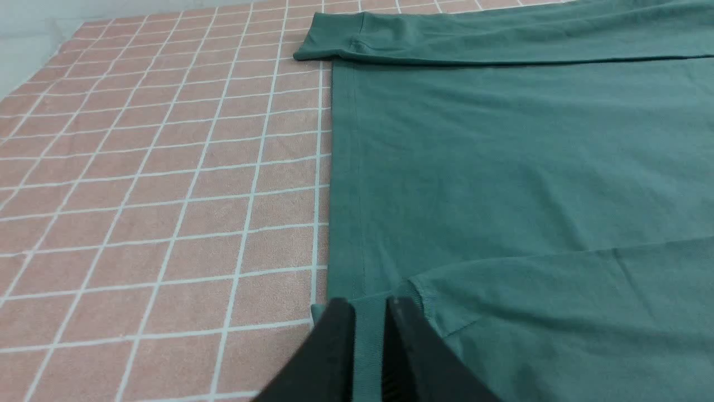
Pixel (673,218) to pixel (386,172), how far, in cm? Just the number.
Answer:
18.6
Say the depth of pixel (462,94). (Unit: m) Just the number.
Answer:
0.448
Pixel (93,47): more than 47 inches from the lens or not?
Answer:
nope
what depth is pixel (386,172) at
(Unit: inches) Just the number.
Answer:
14.7
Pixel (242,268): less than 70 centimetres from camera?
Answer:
yep
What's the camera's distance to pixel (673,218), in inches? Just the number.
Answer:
12.2
